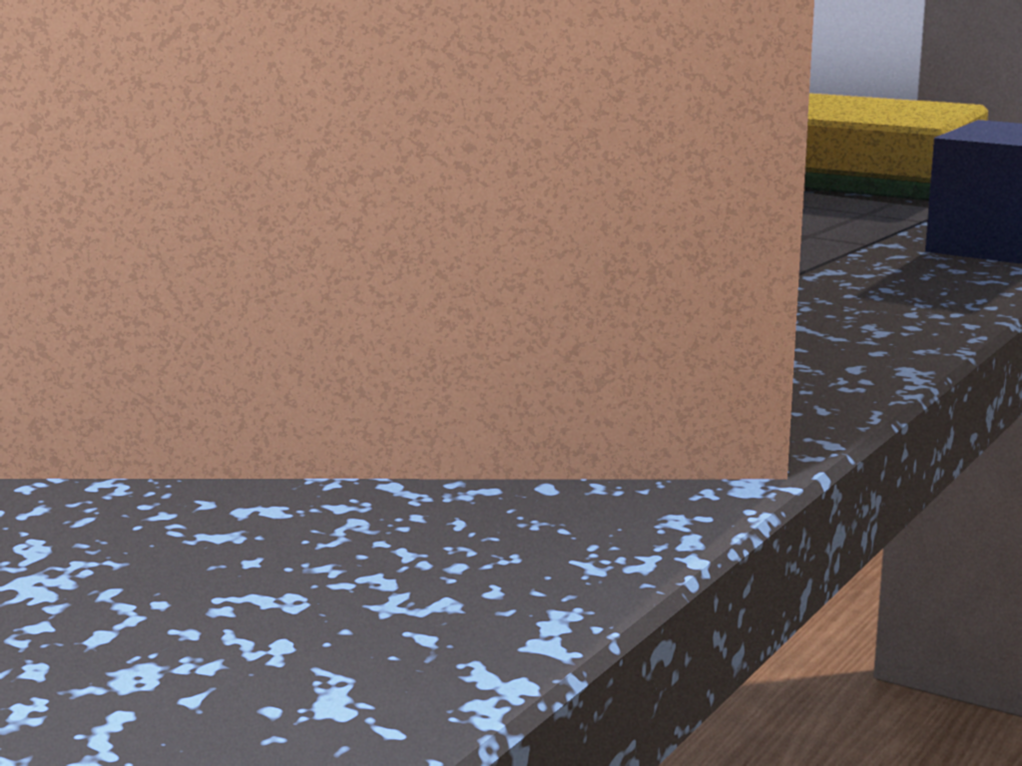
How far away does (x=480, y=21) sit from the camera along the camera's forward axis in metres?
0.291

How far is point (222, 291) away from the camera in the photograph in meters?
0.305

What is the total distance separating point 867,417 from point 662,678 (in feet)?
0.358

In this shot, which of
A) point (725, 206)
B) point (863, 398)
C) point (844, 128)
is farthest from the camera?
point (844, 128)

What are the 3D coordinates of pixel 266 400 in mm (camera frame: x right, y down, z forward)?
(-45, 3, 312)

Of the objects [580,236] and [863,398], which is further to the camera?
[863,398]

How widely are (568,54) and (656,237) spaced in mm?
37

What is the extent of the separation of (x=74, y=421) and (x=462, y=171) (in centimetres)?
8.7

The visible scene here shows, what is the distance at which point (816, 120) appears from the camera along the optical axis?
1.920 feet

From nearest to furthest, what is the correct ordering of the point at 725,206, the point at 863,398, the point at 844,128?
the point at 725,206, the point at 863,398, the point at 844,128

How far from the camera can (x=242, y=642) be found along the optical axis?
0.250 metres

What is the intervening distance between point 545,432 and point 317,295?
49mm

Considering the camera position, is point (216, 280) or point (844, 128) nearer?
point (216, 280)

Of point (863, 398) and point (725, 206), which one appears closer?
point (725, 206)

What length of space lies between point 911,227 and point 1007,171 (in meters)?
0.055

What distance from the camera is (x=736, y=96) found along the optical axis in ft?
0.970

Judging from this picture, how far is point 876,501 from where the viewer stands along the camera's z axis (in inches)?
13.60

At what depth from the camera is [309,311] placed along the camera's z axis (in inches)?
12.07

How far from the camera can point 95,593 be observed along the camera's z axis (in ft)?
0.875

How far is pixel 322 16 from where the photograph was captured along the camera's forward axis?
291 millimetres

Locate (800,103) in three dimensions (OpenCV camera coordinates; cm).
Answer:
(5.1, -5.0, 29.6)

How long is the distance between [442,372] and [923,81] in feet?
5.843

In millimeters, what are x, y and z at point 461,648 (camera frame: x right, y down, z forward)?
(-7, 40, 249)
